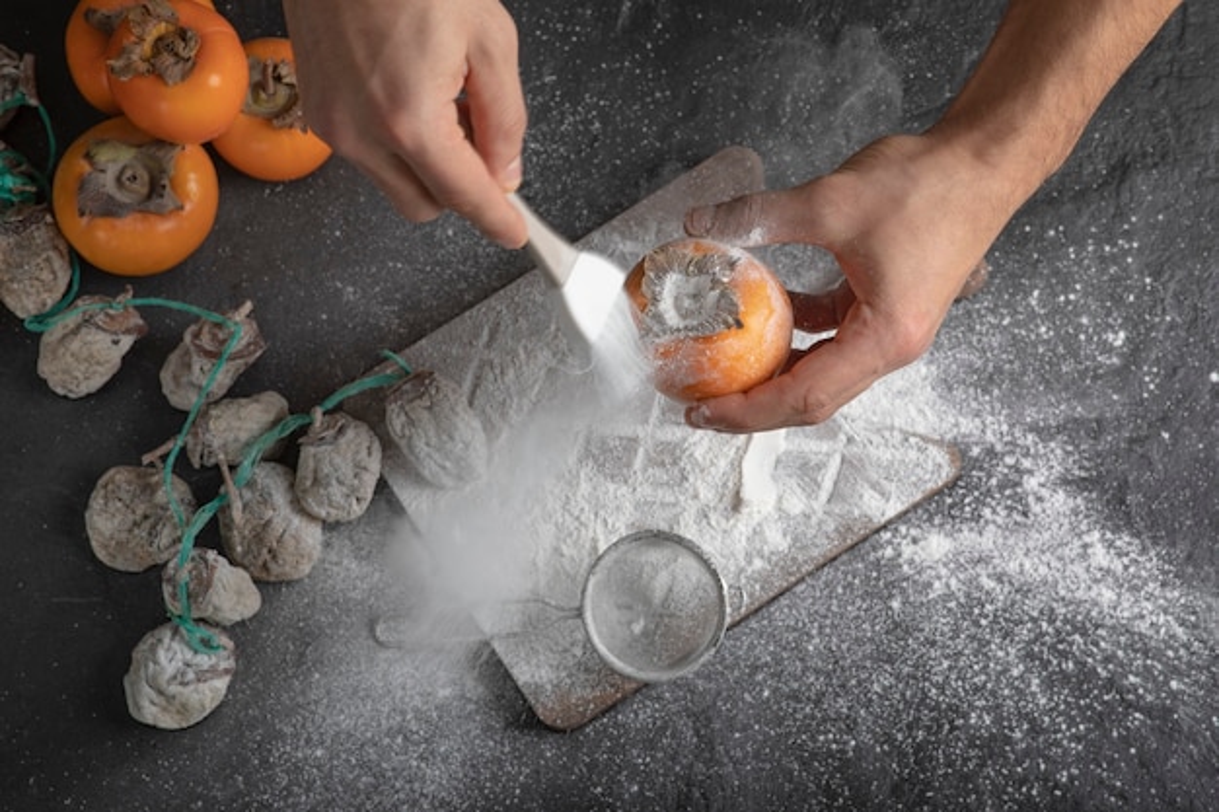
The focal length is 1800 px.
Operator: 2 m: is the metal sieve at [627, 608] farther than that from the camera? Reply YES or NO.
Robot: NO.
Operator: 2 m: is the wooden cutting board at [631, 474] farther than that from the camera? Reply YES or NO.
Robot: NO.
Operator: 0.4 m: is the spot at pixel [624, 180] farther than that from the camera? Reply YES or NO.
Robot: YES.
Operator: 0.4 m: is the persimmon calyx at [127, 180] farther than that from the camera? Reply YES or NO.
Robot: YES.
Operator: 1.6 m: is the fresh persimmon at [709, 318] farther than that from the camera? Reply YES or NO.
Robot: NO.
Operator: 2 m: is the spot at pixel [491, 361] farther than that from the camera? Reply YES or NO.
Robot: NO.
